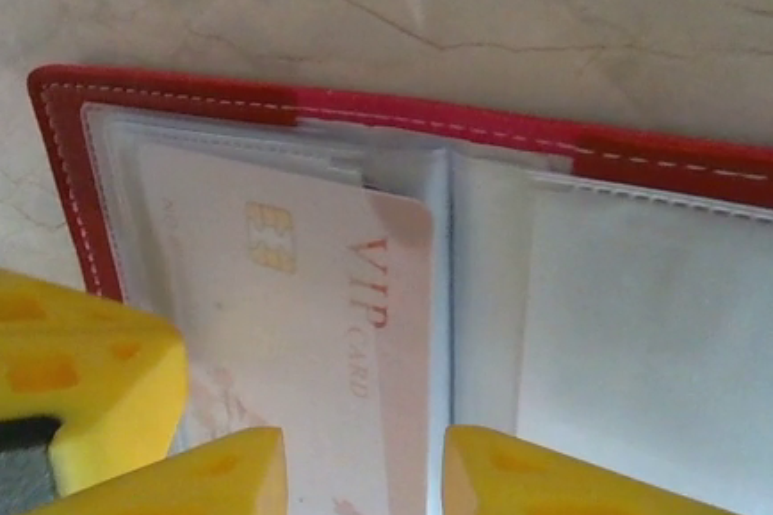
Input: how far left-right is the pale credit card relative to the hand
Measure in mm.
Output: left: 11
Input: In the wrist cam, what up/down offset separates the end effector's pointing axis from the pale credit card (mm)?
Output: up: 12
Input: How deep is the pale credit card relative to the fingertips, in the gripper's pointing direction (mm)?
Output: 27
